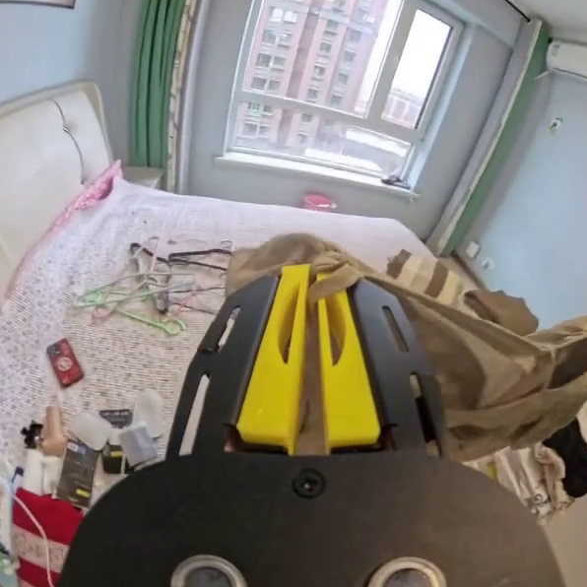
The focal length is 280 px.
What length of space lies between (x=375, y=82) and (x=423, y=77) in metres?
0.495

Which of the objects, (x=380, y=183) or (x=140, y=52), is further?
(x=380, y=183)

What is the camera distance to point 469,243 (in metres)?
2.687

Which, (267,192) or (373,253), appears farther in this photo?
(267,192)

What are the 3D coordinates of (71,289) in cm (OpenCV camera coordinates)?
(-81.6, 0.5, 83.8)

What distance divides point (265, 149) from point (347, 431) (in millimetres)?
2530

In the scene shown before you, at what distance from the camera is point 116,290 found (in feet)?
2.989

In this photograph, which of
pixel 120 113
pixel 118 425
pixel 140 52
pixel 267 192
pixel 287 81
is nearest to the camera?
pixel 118 425

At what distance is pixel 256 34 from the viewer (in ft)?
4.849

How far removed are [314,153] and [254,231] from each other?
1406 mm

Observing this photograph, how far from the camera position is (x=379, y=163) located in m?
2.484

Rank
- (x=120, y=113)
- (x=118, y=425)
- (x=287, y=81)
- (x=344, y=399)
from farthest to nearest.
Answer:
(x=287, y=81) > (x=120, y=113) > (x=118, y=425) > (x=344, y=399)

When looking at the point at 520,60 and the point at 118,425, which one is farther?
the point at 520,60

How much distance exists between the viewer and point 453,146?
7.102ft

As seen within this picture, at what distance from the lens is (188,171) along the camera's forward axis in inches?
80.03

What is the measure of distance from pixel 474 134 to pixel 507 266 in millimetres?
1377

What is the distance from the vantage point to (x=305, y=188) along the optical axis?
91.49 inches

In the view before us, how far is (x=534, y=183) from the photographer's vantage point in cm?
181.8

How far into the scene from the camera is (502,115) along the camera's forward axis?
1726 mm

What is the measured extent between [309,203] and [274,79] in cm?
107.8

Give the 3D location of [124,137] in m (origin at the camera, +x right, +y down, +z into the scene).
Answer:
(-1.263, -1.086, 1.611)

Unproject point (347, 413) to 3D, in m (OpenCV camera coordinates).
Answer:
(0.013, 0.031, 0.068)

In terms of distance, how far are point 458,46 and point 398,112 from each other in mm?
902
